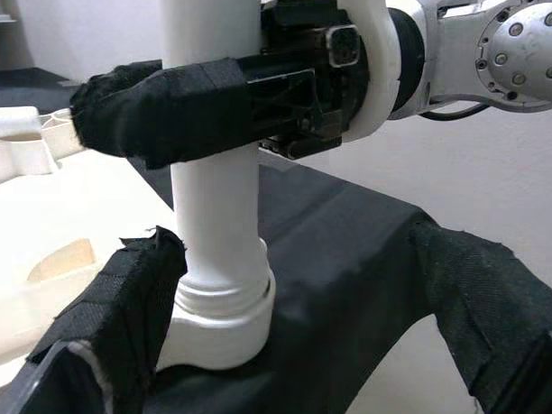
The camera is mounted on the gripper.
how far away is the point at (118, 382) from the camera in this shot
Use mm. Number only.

67

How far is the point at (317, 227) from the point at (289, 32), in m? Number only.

0.248

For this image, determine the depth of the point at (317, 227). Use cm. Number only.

34.9

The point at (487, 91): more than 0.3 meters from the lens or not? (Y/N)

N.

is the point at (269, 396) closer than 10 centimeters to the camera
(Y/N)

N.

